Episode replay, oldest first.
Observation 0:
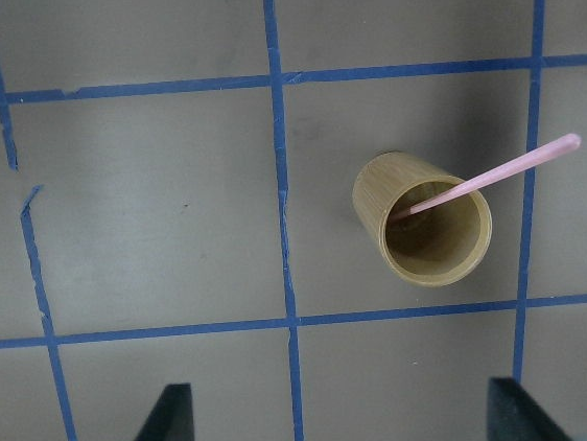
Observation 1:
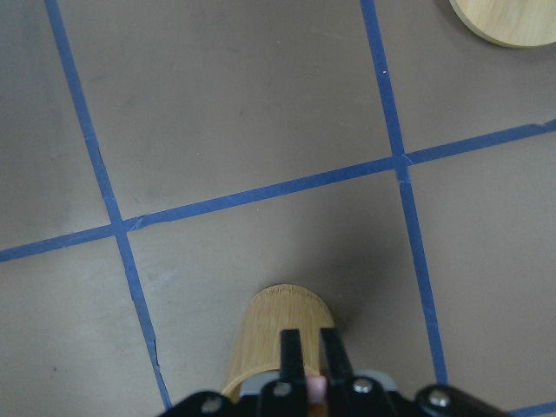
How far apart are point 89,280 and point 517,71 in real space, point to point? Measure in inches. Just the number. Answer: 15
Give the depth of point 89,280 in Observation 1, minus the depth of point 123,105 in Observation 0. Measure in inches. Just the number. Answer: -4
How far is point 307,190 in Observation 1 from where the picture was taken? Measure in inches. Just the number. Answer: 13
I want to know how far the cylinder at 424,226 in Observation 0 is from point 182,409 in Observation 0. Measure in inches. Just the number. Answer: 14
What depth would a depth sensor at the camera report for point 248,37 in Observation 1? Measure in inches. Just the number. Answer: 12
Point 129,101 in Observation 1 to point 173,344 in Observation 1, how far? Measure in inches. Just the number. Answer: 8
